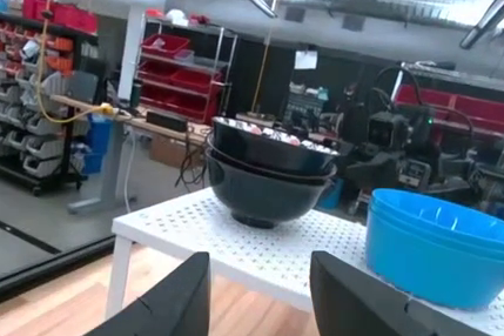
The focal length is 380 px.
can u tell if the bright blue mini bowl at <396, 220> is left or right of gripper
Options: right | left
right
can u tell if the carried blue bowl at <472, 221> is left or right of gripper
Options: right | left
right
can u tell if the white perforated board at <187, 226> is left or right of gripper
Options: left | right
left
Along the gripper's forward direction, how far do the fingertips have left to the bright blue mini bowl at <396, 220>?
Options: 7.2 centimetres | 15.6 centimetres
15.6 centimetres
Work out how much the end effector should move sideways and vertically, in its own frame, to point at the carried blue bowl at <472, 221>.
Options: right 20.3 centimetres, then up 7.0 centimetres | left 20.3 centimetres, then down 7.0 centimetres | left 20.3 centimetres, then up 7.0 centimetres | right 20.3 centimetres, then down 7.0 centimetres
right 20.3 centimetres, then down 7.0 centimetres
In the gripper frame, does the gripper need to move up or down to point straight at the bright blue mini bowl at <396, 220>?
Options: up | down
down
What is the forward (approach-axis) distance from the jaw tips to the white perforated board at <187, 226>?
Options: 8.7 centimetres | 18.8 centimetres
18.8 centimetres
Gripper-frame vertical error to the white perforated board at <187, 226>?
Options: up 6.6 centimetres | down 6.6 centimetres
down 6.6 centimetres
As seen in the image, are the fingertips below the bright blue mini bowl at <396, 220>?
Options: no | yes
yes
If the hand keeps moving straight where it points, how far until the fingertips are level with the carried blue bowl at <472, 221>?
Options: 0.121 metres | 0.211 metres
0.211 metres
